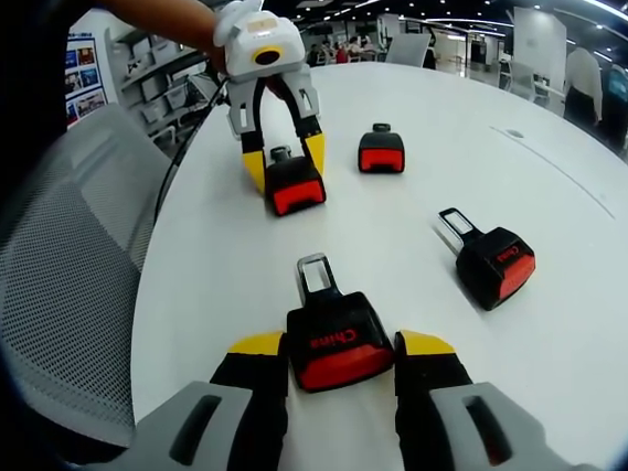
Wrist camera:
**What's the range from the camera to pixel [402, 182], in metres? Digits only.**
0.23

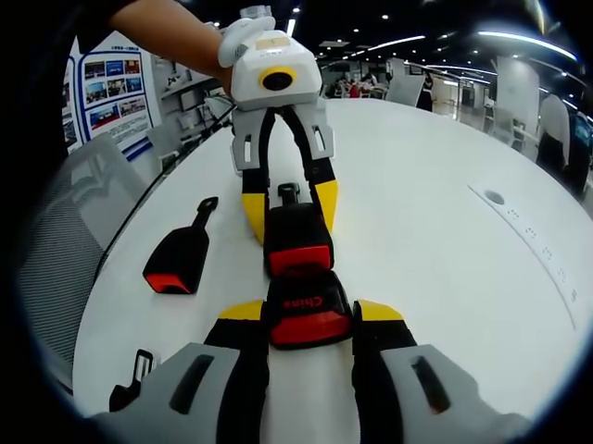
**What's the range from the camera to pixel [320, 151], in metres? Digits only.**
0.17

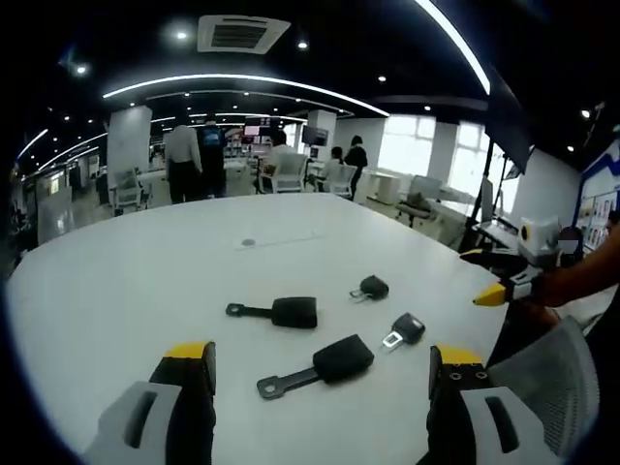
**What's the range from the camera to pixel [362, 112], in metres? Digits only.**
5.52

